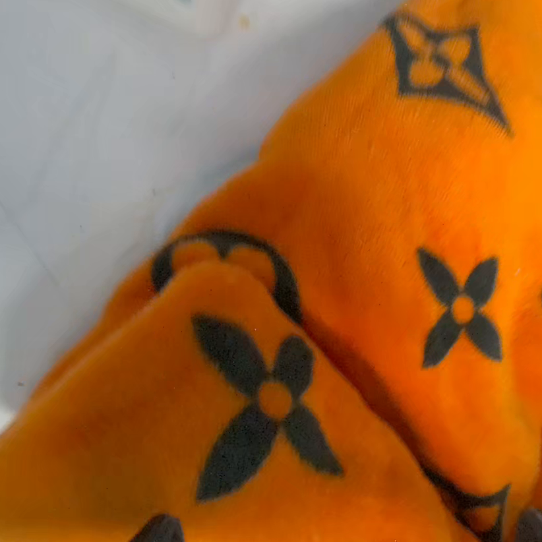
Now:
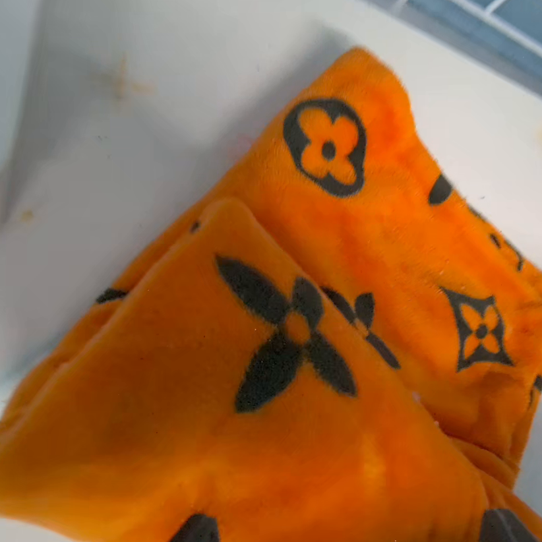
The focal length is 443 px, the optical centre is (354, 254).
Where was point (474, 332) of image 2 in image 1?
moved
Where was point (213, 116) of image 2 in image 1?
out of view
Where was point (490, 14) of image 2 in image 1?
out of view
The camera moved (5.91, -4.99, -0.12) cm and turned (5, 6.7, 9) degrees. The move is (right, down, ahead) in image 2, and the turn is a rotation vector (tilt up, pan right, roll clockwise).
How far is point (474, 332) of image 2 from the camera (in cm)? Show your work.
In image 1: it moved, so can't triangulate
Estimated depth ~ 28.1 cm
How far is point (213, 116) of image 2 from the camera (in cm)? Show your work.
In image 1: out of view, so can't triangulate
Estimated depth ~ 23.8 cm
